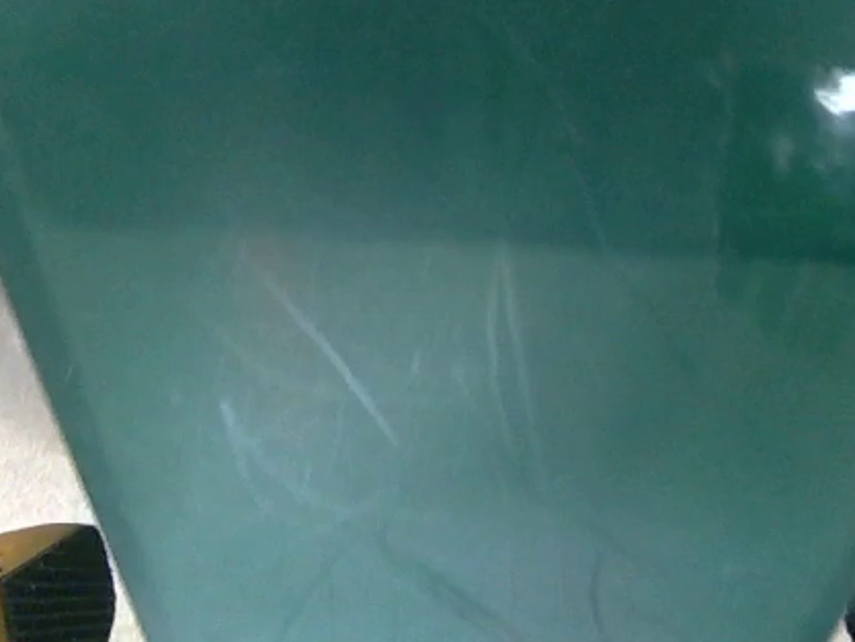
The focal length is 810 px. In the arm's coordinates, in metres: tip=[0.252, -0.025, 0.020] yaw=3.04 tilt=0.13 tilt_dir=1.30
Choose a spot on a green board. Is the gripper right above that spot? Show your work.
Green board: pixel (478, 298)
Spot straight below the gripper: (481, 475)
Error right in the image: about -0.001 m
Error up in the image: about 0.025 m
Image right, in the arm's axes = (cos(yaw), sin(yaw)) = (cos(3.04), sin(3.04)) = (-0.995, 0.101)
Image up, in the arm's axes = (-sin(yaw), cos(yaw)) = (-0.101, -0.995)
Move = error right * image right + error up * image up = -0.001 * (-0.995, 0.101) + 0.025 * (-0.101, -0.995) = (-0.002, -0.025) m
Target = tip + move = (0.252, -0.025) + (-0.002, -0.025) = (0.250, -0.050) m
Length of the move = sqrt((-0.002)^2 + (-0.025)^2) = 0.025 m
Lined up (within 0.02 m)? 0.025 >= 0.02, so no
